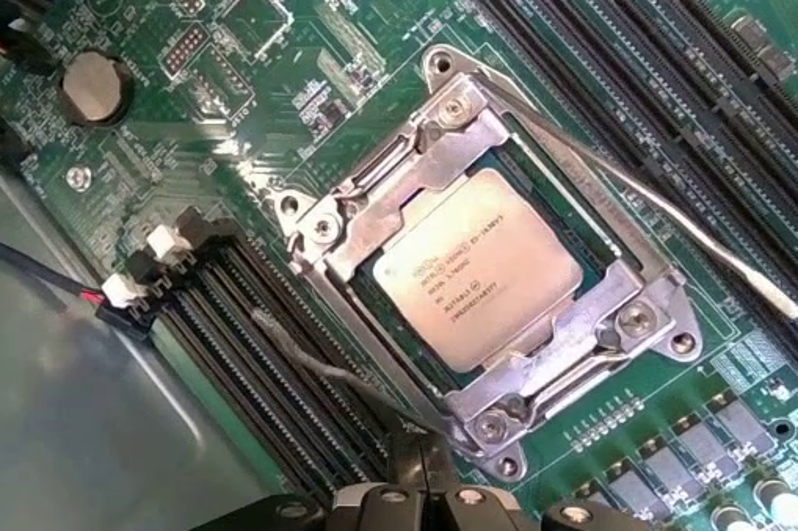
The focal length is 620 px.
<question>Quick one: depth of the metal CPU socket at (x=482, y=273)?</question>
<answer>15.8 centimeters</answer>
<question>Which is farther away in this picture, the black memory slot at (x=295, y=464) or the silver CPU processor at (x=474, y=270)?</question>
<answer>the black memory slot</answer>
